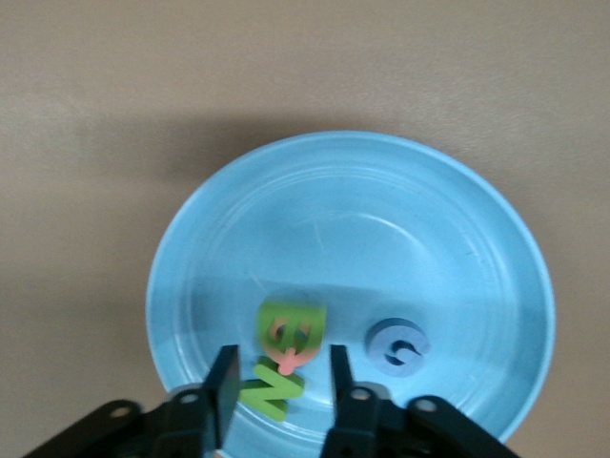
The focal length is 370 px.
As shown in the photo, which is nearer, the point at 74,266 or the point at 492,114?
the point at 492,114

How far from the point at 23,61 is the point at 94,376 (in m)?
0.185

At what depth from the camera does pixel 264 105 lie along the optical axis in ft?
0.601

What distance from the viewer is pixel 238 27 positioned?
176 millimetres

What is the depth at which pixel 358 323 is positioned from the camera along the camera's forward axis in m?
0.201

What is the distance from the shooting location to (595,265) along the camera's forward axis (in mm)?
185

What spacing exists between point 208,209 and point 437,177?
11.0cm

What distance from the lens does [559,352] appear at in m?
0.197

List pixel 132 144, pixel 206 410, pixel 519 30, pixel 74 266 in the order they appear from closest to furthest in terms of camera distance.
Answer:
pixel 206 410
pixel 519 30
pixel 132 144
pixel 74 266

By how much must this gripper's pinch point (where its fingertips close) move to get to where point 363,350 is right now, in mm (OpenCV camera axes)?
(42, 7, 40)

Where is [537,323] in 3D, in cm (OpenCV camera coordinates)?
(10.9, 4.4, 17.3)

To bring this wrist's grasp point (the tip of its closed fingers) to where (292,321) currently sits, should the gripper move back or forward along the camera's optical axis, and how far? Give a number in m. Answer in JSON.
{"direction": "forward", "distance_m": 0.032}

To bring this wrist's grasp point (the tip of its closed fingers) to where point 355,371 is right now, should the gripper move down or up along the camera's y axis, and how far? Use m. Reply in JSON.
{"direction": "down", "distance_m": 0.020}

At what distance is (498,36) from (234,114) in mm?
128

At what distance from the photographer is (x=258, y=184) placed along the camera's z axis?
0.589 feet

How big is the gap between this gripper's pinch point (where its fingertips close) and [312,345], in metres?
0.035

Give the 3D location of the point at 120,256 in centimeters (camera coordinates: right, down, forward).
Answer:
(-10.7, 1.5, 21.0)

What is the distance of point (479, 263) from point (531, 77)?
9.0cm

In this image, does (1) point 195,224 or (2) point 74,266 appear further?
(2) point 74,266

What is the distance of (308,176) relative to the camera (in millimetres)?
180

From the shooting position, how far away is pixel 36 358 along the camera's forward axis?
0.766 ft

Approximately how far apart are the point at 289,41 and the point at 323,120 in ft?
0.132

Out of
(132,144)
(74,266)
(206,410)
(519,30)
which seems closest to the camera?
(206,410)

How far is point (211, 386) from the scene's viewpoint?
12.4cm

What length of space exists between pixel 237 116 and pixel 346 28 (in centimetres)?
6.7

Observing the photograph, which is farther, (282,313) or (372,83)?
(282,313)

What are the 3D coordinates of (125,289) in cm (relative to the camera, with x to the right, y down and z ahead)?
(-10.7, 3.5, 21.5)
